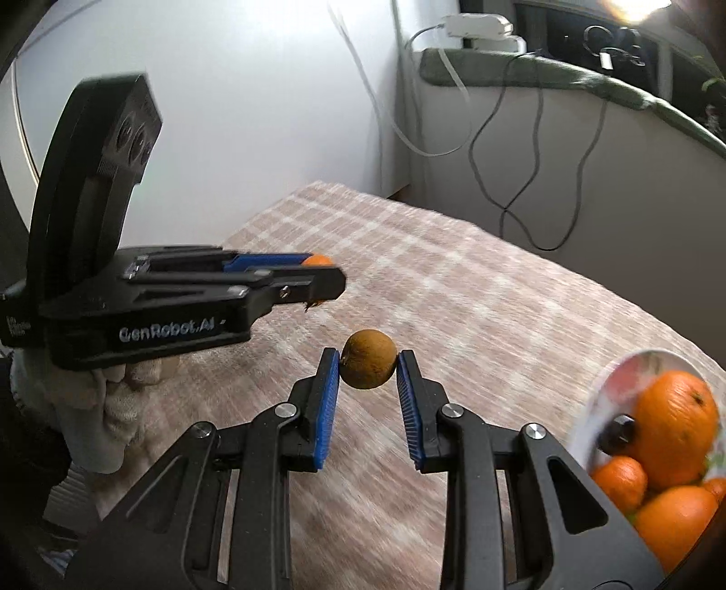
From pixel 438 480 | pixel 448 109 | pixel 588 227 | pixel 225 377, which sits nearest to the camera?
pixel 438 480

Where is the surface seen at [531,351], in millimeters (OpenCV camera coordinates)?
(116, 45, 166)

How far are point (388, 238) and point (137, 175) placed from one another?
224 millimetres

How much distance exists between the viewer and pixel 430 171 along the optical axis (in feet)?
1.85

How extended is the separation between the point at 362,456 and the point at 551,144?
49.3 centimetres

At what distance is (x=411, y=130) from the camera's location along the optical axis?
0.53 meters

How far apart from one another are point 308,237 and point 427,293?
14.6 centimetres

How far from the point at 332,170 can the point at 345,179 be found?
0.130ft

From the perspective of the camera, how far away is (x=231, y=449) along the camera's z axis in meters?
0.06

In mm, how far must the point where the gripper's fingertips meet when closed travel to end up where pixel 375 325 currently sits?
75

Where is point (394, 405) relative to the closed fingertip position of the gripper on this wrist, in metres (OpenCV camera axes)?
(0.017, 0.035, 0.028)

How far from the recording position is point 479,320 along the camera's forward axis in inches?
7.56

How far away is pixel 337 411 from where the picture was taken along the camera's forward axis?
0.16 m

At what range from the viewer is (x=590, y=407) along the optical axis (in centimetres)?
12.6

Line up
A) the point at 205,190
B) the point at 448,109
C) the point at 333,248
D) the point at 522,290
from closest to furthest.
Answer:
the point at 522,290, the point at 333,248, the point at 205,190, the point at 448,109

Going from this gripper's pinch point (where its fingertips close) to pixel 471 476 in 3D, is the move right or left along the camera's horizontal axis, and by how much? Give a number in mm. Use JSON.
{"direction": "right", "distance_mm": 24}

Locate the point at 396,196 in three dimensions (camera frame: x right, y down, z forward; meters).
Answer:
(0.077, -0.215, 0.642)

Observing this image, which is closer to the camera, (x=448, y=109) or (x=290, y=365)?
(x=290, y=365)

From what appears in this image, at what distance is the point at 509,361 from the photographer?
0.16 metres

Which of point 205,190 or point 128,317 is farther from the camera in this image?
point 205,190

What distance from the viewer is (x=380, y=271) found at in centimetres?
24.1

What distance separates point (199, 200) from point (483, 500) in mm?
385

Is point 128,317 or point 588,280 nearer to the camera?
point 128,317

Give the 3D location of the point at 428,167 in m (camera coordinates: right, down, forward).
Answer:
(0.139, -0.260, 0.562)

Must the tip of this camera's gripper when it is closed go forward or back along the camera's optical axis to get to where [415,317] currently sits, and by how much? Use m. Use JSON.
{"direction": "forward", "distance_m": 0.074}

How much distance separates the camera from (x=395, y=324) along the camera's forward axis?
7.88 inches

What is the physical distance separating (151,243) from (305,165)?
25.5cm
